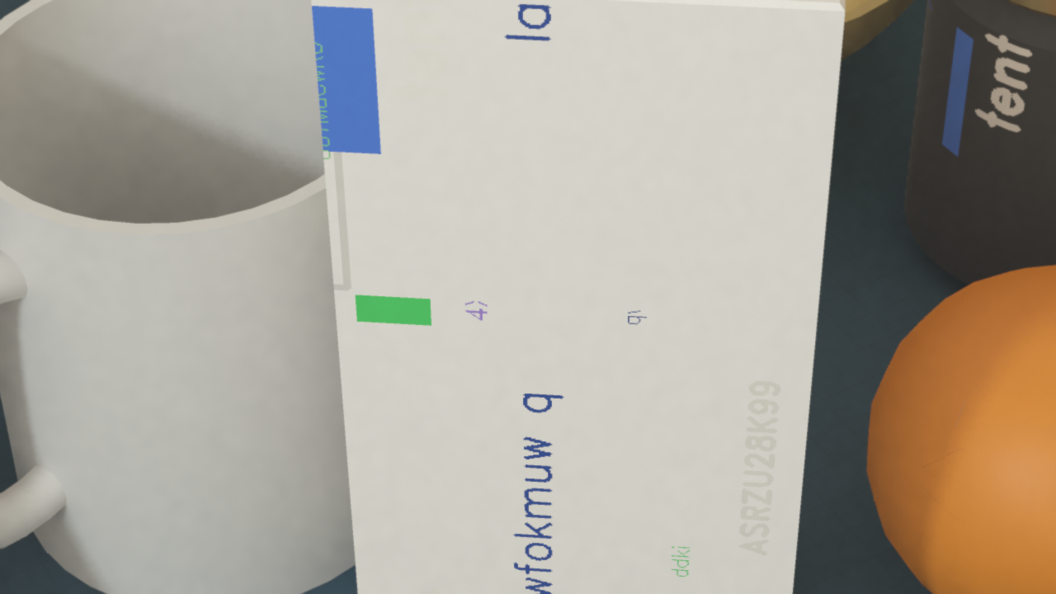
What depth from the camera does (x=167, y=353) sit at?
470mm

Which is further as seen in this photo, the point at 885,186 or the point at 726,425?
the point at 885,186

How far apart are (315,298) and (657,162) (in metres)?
0.12

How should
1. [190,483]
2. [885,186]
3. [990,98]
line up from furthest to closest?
1. [885,186]
2. [990,98]
3. [190,483]

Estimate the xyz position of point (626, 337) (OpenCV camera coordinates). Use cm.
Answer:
(1.5, 0.6, 40.0)

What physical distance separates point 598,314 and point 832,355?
0.604ft

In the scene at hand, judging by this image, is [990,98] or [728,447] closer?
[728,447]

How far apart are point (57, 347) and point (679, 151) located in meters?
0.15

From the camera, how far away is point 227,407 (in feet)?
1.58

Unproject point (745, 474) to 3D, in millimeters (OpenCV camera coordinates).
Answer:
(35, 29, 418)

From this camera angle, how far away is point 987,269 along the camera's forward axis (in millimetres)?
574

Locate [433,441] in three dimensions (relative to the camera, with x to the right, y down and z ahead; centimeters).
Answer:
(-1.5, 2.4, 41.9)

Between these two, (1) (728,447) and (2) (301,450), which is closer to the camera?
(1) (728,447)

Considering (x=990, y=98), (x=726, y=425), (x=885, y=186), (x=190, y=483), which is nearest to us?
(x=726, y=425)

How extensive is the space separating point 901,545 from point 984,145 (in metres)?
0.10

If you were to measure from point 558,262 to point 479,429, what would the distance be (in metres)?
0.04

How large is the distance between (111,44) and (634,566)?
16.4cm

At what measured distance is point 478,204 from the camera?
385mm

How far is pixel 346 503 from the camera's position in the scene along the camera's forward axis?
0.51 meters

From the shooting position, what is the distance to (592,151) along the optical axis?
1.233ft

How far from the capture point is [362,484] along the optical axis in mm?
428

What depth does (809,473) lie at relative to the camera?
0.55 m

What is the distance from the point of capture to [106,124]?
530mm
